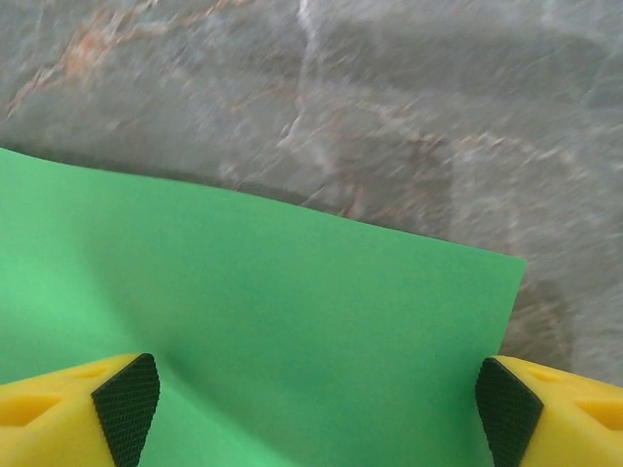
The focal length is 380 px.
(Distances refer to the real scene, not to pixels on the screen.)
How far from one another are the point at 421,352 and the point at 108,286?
9.0 cm

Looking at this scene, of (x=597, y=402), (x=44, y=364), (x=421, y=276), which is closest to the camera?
(x=597, y=402)

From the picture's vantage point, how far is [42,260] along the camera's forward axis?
0.11 metres

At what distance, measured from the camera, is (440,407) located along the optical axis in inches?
3.79

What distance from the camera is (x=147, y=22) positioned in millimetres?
99

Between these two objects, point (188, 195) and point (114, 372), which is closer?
point (114, 372)

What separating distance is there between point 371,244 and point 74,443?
0.07 m

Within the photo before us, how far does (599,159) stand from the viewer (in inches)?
3.28

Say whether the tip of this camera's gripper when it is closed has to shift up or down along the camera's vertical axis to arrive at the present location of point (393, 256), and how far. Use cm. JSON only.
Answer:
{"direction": "up", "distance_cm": 2.9}

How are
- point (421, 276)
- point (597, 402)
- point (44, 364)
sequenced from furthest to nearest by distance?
1. point (44, 364)
2. point (421, 276)
3. point (597, 402)

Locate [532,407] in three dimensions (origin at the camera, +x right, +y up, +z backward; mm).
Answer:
(41, -33, -71)

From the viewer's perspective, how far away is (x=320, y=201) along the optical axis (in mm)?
96

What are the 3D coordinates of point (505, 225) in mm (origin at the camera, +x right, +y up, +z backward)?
(45, 1, -89)

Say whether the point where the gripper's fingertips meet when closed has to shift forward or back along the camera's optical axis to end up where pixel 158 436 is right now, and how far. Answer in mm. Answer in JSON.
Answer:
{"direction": "forward", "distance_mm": 20}

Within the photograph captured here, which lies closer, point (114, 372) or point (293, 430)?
point (114, 372)

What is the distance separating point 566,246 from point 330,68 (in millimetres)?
69

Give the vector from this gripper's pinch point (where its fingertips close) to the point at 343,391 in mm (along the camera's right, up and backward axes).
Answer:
(7, -8, -7)

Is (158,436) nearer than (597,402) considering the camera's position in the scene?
No

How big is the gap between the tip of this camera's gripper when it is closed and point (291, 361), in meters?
0.01

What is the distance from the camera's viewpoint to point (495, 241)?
9.0cm

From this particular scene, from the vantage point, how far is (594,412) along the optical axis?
71 millimetres

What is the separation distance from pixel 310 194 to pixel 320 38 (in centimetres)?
3.8

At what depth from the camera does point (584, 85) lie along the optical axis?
0.269 feet

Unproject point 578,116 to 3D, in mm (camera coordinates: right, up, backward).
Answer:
(58, 25, -83)

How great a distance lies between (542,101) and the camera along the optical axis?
0.276 feet

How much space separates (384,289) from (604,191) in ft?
0.18

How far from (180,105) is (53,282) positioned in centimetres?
6.7
